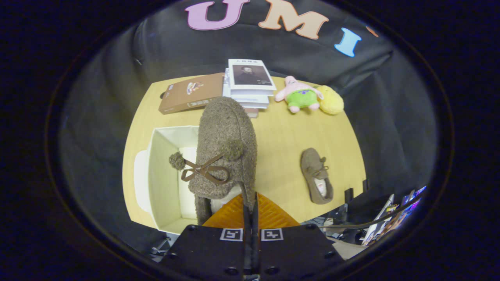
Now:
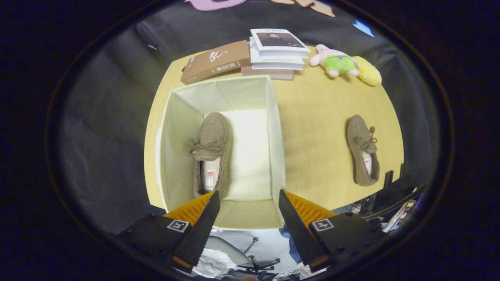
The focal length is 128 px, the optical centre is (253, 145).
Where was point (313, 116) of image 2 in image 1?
[272, 150]
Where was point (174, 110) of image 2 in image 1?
[157, 145]
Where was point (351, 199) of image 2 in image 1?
[312, 215]
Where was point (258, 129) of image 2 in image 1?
hidden
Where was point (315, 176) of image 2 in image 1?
[274, 200]
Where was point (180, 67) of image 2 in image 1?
[159, 92]
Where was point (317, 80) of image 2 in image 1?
[279, 116]
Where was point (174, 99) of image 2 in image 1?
[157, 136]
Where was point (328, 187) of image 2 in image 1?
[288, 208]
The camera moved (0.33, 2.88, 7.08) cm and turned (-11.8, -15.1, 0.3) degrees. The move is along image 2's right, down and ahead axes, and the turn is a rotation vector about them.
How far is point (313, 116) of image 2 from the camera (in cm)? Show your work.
Same point in image 1: (272, 150)
Lens distortion: too large to triangulate
Depth: about 33.9 cm
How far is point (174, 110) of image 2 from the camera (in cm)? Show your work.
Same point in image 1: (157, 145)
Lens distortion: too large to triangulate
Depth: about 20.6 cm
